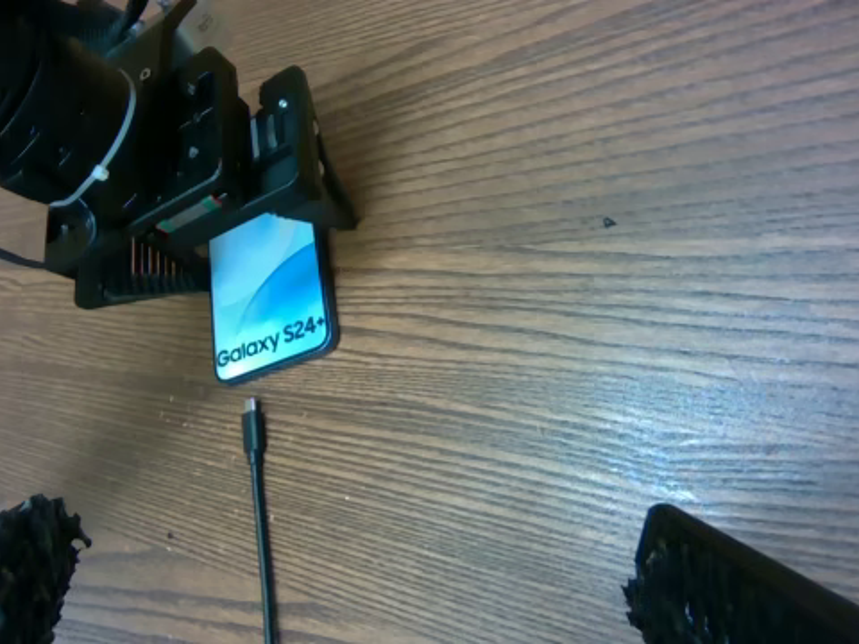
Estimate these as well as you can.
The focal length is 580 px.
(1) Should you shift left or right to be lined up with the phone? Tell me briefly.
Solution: Confirmed: left.
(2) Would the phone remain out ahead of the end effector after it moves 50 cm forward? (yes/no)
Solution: No
